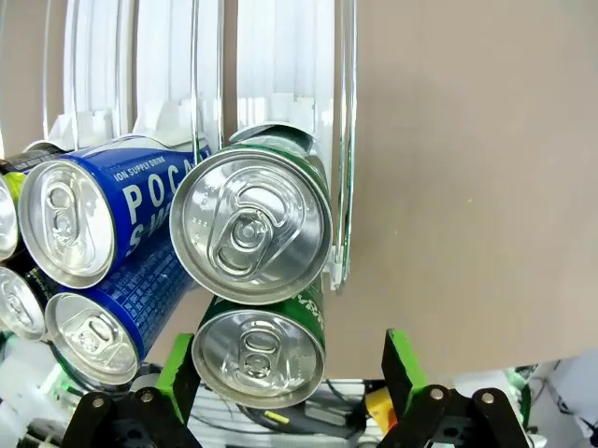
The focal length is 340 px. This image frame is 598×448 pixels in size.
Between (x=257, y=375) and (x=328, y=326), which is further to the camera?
(x=328, y=326)

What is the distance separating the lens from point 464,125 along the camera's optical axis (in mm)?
217

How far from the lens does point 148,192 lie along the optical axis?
0.128 meters

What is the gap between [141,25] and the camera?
0.192m

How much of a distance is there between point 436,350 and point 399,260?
0.109 m

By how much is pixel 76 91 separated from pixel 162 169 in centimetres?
15.4

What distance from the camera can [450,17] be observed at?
0.189 meters

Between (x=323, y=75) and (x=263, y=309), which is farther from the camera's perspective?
(x=323, y=75)

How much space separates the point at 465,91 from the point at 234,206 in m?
0.200

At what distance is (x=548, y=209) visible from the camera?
0.775 ft

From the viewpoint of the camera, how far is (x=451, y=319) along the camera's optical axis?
278mm

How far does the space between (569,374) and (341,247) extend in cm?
194.3

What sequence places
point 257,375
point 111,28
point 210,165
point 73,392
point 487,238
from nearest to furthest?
point 210,165
point 257,375
point 111,28
point 487,238
point 73,392

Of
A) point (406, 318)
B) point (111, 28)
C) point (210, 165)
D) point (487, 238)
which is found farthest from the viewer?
point (406, 318)

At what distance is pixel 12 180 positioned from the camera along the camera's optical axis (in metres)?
0.121

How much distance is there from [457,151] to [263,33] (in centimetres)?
15.9

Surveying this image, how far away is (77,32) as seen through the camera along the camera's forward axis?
191 mm

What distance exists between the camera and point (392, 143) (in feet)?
0.740

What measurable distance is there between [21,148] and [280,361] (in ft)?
1.004

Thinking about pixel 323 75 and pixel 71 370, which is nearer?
pixel 323 75

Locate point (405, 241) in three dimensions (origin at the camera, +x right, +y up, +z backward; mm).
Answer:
(80, -7, -252)

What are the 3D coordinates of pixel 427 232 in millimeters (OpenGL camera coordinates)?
(98, 0, -249)

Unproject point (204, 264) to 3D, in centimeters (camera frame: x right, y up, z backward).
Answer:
(-3.0, -1.0, -10.5)
